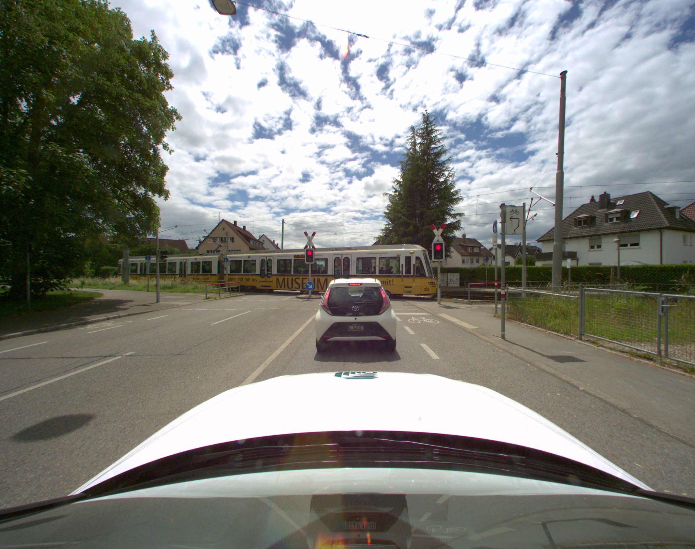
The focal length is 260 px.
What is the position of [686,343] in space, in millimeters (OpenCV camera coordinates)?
(6529, 1364, 5084)

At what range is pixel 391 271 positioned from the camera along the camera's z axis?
1785 cm

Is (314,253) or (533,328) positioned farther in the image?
(314,253)

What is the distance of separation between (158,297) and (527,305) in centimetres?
2081

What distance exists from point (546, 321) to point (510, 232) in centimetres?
303

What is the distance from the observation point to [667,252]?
26.1m

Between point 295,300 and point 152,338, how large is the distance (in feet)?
30.4

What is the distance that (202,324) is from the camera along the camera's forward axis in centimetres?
823

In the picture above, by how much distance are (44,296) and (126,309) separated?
581 centimetres

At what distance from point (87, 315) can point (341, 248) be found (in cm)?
1394

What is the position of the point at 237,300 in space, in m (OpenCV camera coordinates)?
(-7.25, 1.71, 16.50)

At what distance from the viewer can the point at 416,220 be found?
28.2 metres

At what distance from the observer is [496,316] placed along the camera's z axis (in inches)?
349

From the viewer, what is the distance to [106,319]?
31.4 feet

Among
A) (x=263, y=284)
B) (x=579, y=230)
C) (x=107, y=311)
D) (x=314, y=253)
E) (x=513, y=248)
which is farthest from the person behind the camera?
(x=513, y=248)

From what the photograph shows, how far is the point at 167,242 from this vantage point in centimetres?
7596

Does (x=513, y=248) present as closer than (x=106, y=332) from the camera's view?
No

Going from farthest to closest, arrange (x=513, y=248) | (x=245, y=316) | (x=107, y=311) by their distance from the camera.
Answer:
1. (x=513, y=248)
2. (x=107, y=311)
3. (x=245, y=316)

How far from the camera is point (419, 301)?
49.1 ft

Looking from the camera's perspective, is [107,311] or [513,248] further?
[513,248]

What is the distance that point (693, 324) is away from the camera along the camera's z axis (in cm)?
648

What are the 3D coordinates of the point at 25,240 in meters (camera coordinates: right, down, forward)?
(-12.80, -1.27, 10.19)

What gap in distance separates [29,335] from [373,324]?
9707 mm
